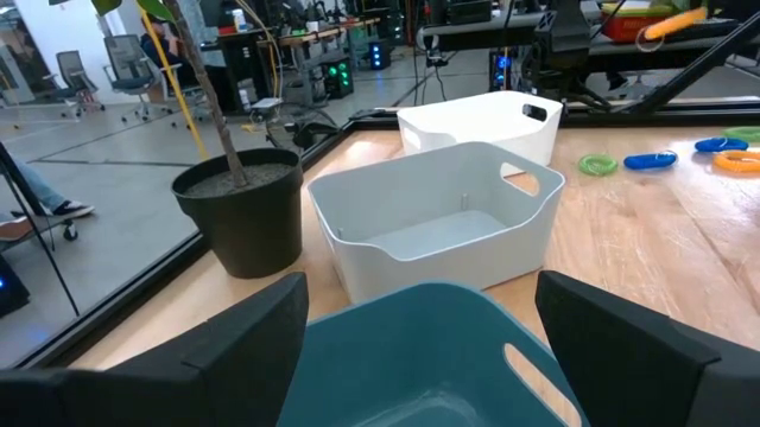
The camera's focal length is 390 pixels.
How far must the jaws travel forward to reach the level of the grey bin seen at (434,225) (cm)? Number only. 29.8
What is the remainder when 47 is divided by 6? The remainder is 5.
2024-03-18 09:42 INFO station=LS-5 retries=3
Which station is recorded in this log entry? LS-5
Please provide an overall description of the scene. Three open bins, coloured teal, grey and white, stand in a row on a light wooden surface, with a potted plant to their left and several colourful rings and blue objects to their right. Dark gripper fingers are visible in the foreground. Behind the surface is a workspace with office chairs, desks and assorted equipment.
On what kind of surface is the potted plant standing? The potted plant is standing on a light wood-toned surface.
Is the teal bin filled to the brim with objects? No, the visible part of the teal bin appears to be empty.
